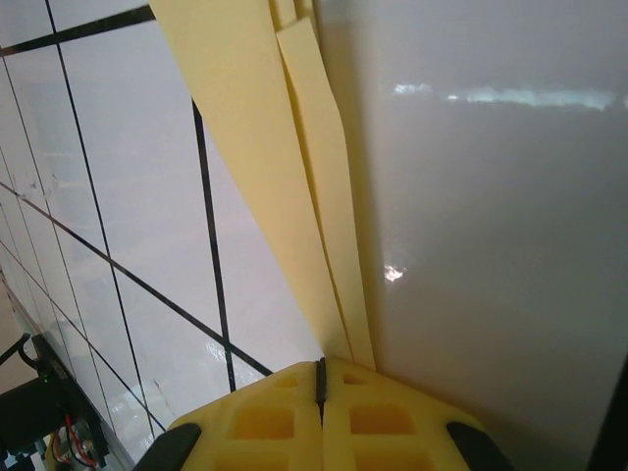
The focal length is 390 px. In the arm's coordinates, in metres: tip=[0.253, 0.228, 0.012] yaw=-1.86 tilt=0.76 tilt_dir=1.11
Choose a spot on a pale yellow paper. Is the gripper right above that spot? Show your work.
Pale yellow paper: pixel (317, 117)
Going straight down, the gripper lands at: (334, 373)
Error right in the image ~ -0.002 m
Error up in the image ~ 0.061 m
Image right, in the arm's axes = (cos(yaw), sin(yaw)) = (cos(-1.86), sin(-1.86)) = (-0.285, -0.958)
Image up, in the arm's axes = (-sin(yaw), cos(yaw)) = (0.958, -0.285)
Move = error right * image right + error up * image up = -0.002 * (-0.285, -0.958) + 0.061 * (0.958, -0.285) = (0.059, -0.015) m
Target = tip + move = (0.253, 0.228) + (0.059, -0.015) = (0.312, 0.213) m
Length of the move = sqrt(0.059**2 + (-0.015)**2) = 0.061 m
Lined up (within 0.02 m)? 0.061 >= 0.02, so no
